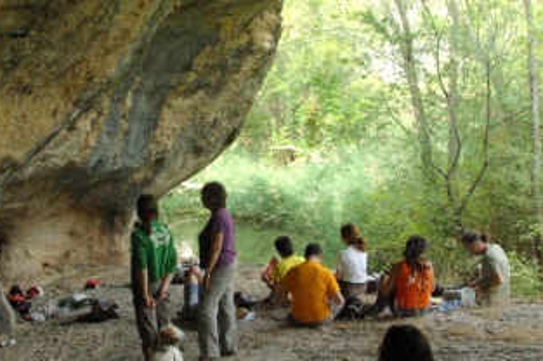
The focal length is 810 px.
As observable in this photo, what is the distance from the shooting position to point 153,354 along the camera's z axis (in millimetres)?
5588

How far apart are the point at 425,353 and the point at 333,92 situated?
2421 cm

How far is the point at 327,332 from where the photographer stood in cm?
792

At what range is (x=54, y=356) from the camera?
727 cm

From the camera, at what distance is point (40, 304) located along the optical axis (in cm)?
969

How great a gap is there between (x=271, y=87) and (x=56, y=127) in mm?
20453

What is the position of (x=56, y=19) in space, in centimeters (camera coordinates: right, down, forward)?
(-168, -126, 613)

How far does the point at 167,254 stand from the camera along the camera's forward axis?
600 centimetres

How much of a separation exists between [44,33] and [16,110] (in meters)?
0.99

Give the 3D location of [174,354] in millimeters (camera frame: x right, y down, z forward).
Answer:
(-691, 1229, 5686)

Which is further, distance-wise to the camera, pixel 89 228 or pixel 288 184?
pixel 288 184

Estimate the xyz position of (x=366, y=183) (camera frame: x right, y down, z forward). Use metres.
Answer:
(2.16, 0.05, 18.98)

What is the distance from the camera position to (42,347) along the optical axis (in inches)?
301

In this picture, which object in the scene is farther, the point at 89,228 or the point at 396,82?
the point at 396,82

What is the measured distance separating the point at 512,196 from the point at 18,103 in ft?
32.6

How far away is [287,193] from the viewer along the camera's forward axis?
21.5 meters

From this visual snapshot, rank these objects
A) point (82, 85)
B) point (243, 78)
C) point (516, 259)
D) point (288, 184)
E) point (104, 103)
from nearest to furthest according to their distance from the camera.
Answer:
point (82, 85) < point (104, 103) < point (243, 78) < point (516, 259) < point (288, 184)

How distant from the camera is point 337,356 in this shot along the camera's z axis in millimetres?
6886

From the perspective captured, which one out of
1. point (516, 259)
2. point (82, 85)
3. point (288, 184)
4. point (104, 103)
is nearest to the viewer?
point (82, 85)

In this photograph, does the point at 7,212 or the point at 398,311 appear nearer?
the point at 398,311

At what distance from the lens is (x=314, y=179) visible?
21.5 m

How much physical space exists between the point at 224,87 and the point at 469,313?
4.97 m

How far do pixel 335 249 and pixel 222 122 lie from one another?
6859mm
